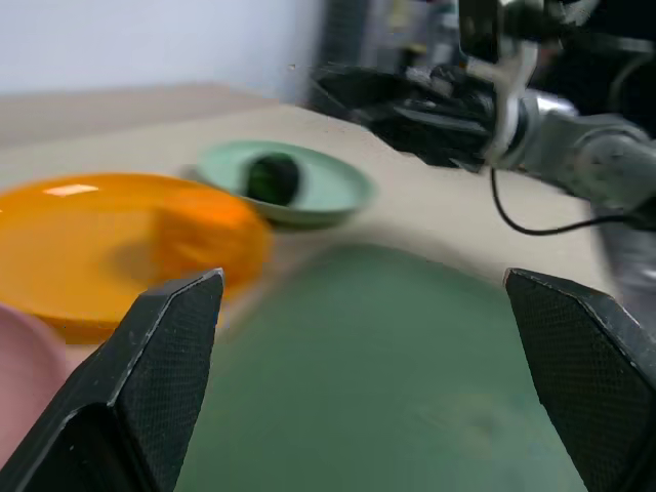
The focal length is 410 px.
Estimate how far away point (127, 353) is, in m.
0.063
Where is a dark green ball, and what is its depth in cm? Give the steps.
Pixel: (272, 178)
Edge pixels: (243, 179), (299, 179)
Apparent size = 299 − 243 = 56 px
Real size ≈ 5.4 cm
Depth = focal length × real size / apparent size = 410 × 5.4 / 56 = 39.5 cm
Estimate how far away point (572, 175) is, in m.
0.300
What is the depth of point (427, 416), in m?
0.215
